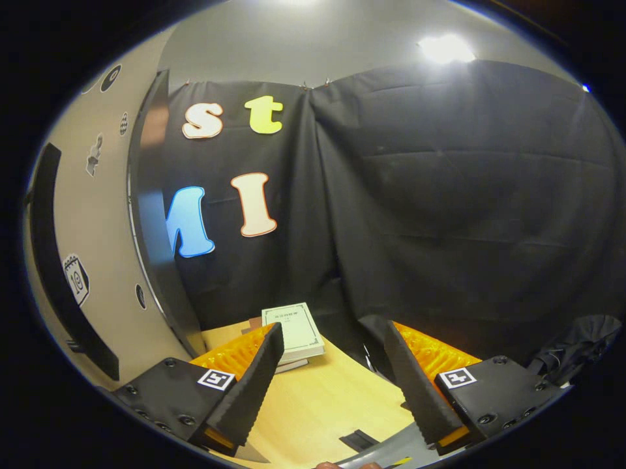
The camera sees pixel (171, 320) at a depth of 0.32 m.
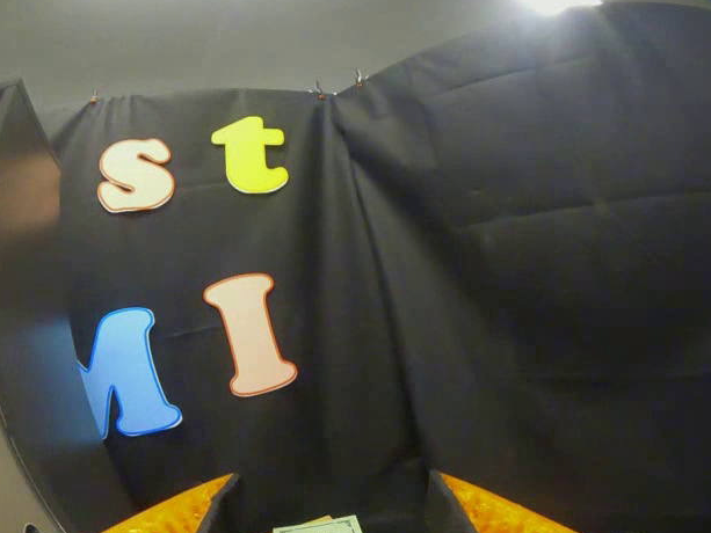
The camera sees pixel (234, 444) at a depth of 0.73 m.
